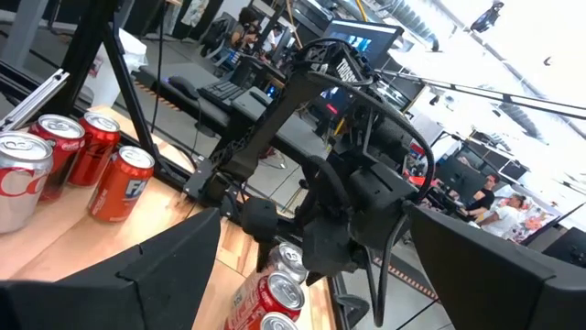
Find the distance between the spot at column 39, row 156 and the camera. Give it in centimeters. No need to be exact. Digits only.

35

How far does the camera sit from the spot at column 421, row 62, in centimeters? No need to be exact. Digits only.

469

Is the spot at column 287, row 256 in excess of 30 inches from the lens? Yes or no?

No

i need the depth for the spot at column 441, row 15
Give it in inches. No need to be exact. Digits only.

168

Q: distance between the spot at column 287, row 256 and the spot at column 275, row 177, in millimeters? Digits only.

2975

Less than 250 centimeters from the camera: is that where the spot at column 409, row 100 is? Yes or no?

No

